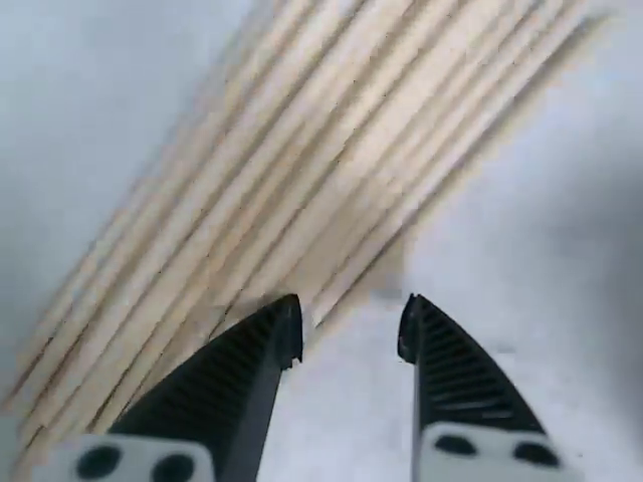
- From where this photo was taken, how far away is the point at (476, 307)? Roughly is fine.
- Approx. 14 centimetres
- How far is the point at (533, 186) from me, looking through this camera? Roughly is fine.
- Approx. 14 centimetres
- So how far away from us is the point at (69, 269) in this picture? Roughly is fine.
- Approx. 15 centimetres
